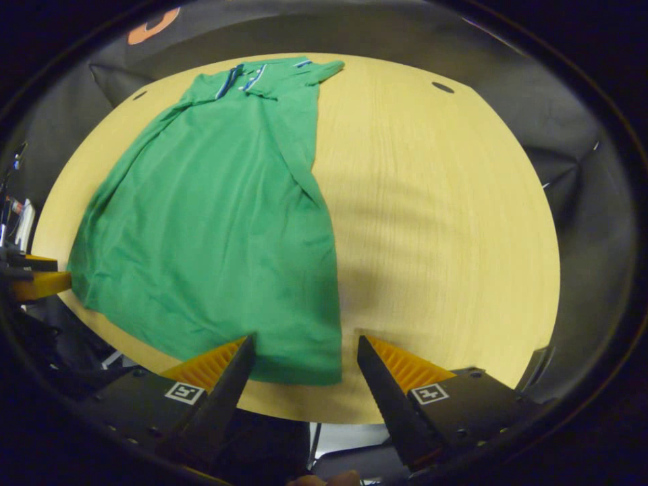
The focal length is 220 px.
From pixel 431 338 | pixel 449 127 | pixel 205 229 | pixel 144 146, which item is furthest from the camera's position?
pixel 449 127

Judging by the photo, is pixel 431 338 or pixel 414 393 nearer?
pixel 414 393

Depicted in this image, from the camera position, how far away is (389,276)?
0.528ft

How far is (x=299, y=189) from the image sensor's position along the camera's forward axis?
18.0 centimetres

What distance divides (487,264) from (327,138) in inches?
8.65

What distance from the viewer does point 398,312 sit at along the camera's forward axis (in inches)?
5.98

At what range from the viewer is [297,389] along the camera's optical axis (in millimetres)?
131

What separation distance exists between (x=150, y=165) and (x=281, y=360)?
0.28 m

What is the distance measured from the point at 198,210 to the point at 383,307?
183 mm

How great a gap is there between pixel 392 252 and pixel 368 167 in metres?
0.10

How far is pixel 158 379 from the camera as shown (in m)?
0.06

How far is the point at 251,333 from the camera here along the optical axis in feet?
0.47

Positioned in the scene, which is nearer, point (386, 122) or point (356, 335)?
point (356, 335)

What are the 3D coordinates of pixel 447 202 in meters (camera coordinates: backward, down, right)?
(-0.185, -0.045, 0.122)

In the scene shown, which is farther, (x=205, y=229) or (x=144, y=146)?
(x=144, y=146)

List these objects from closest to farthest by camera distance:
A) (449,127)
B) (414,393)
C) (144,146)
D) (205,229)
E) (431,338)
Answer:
(414,393), (431,338), (205,229), (144,146), (449,127)

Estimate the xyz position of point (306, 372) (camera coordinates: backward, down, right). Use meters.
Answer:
(-0.135, 0.110, -0.011)

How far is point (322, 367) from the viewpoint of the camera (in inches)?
5.36

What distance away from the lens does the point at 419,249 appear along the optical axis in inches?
6.64

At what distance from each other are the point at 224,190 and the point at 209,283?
3.72 inches

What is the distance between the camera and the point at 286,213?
0.17 meters

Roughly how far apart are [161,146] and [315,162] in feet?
0.68

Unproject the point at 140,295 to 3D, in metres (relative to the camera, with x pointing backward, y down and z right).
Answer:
(-0.140, 0.054, -0.169)
